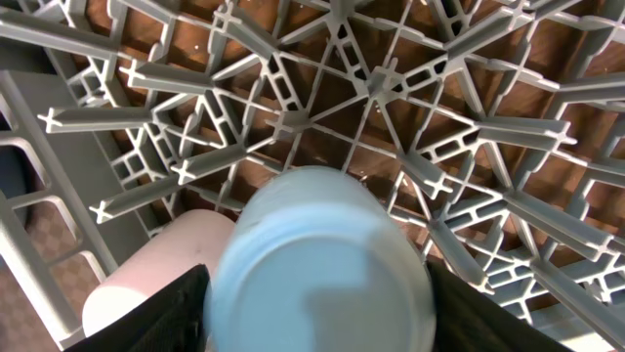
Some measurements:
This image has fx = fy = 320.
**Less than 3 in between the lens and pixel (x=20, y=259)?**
no

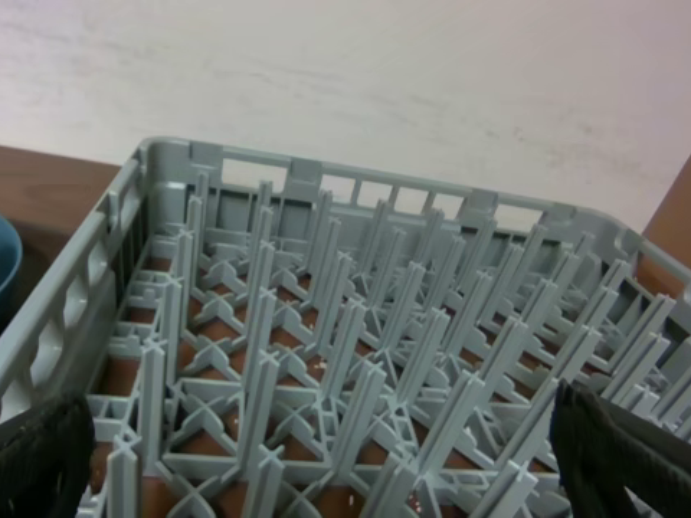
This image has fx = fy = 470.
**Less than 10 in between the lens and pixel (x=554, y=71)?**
no

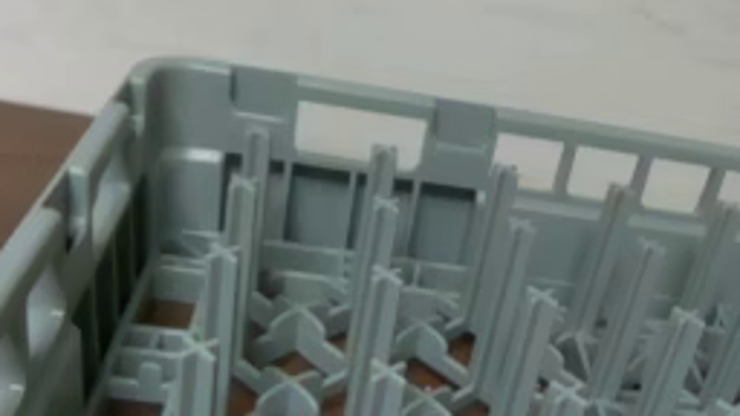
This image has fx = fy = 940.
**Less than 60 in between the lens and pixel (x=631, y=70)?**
yes

